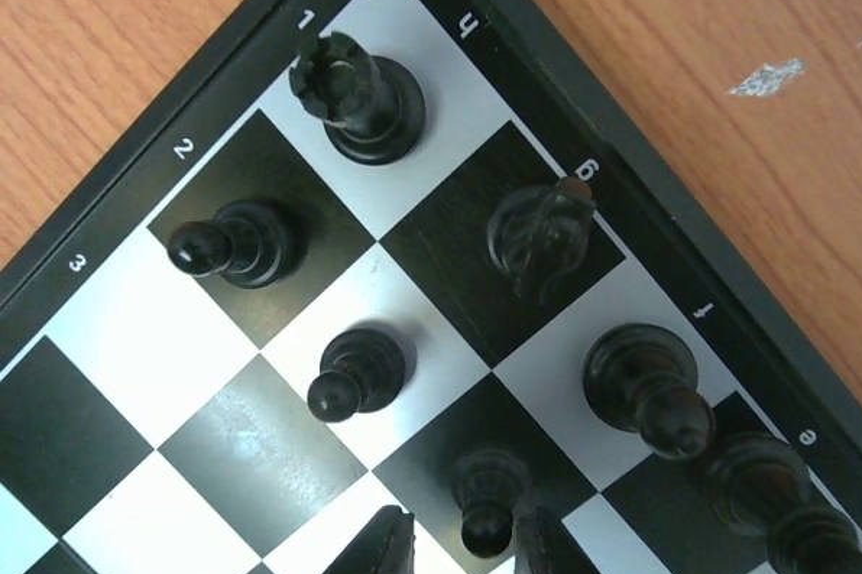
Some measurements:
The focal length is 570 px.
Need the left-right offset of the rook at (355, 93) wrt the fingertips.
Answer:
Left by 1.5 centimeters
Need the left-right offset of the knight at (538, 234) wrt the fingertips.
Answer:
Right by 0.8 centimeters
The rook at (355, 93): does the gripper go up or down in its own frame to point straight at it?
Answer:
Up
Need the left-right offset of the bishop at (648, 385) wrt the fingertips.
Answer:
Right by 2.6 centimeters
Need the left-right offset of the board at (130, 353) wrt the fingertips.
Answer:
Left by 6.6 centimeters
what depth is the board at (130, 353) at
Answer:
11.0 centimeters
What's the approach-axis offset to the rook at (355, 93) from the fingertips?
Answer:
0.8 centimeters
